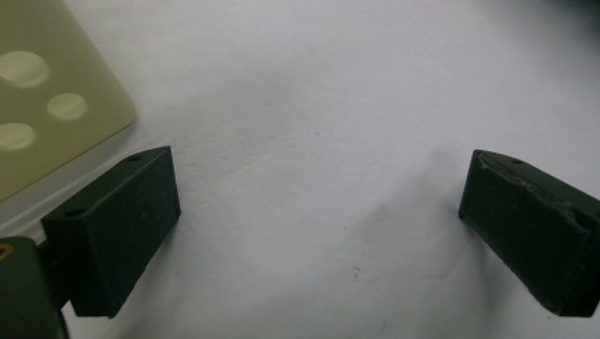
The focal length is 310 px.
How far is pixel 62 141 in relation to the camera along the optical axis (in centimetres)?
9.3

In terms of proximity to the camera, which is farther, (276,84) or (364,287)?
(276,84)

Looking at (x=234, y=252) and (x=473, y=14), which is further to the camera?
(x=473, y=14)

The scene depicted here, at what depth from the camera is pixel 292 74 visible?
12.1 cm

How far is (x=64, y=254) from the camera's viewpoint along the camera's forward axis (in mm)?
57

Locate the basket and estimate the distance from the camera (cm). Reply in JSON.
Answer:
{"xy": [48, 91], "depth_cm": 7.9}

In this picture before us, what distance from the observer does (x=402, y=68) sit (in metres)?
0.123

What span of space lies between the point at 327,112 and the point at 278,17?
0.053 metres

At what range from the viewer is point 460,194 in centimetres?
10.1

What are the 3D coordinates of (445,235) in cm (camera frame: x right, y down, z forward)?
(4.5, 2.0, 9.5)

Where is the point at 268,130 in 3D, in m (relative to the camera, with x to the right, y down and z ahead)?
(-0.011, -0.014, 0.110)

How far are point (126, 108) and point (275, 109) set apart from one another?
51 mm

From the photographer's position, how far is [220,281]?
8.9cm

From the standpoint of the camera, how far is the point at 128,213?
2.64 inches

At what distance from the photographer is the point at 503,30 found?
13.5cm

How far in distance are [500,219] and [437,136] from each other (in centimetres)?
4.4

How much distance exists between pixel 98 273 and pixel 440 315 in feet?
0.281

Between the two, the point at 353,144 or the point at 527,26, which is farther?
the point at 527,26
